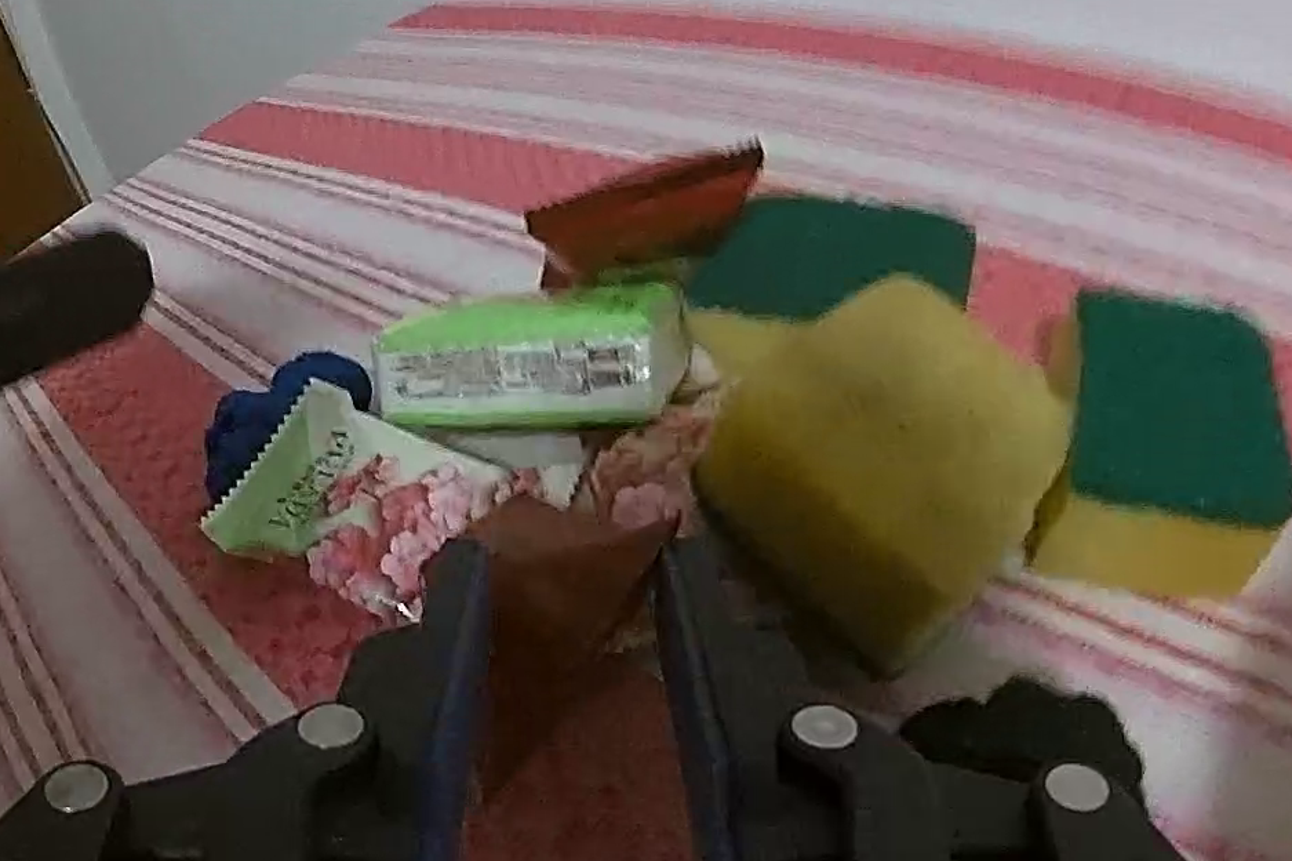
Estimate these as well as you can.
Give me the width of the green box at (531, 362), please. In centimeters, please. approximately 3.0cm
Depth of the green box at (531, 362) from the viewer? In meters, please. approximately 0.179m
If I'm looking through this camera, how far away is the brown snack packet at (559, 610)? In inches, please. approximately 4.3in
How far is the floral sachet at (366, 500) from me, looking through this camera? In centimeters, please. approximately 17.4cm
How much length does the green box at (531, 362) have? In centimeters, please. approximately 7.2cm
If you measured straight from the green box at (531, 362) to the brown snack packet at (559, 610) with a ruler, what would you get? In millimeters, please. approximately 77mm
